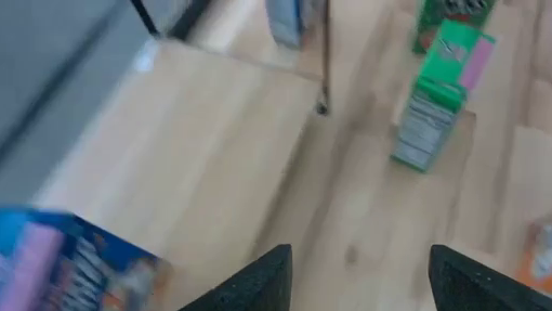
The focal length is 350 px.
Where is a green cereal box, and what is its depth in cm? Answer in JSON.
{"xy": [460, 50], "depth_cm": 26.4}
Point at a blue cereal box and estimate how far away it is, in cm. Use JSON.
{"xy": [70, 280], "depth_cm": 17.2}
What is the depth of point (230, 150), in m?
0.320
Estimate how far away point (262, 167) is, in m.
0.314
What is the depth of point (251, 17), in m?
0.445
